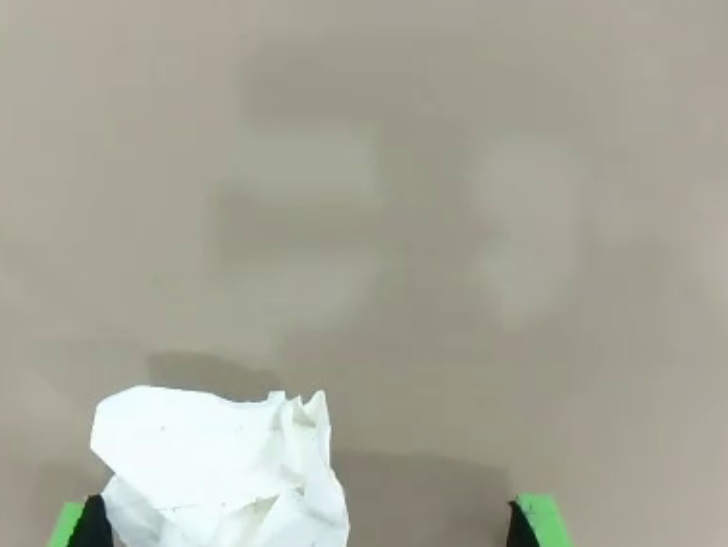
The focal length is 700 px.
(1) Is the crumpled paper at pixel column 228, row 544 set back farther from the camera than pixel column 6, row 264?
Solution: no
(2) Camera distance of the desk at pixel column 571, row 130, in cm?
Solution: ~13.9 cm
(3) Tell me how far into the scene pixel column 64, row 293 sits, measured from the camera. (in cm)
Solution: ~14.8 cm
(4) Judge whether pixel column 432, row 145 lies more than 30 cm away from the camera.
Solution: no
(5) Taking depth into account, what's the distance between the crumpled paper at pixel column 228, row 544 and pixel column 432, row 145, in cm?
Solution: ~8.8 cm
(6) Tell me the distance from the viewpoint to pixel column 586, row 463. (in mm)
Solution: ~143 mm
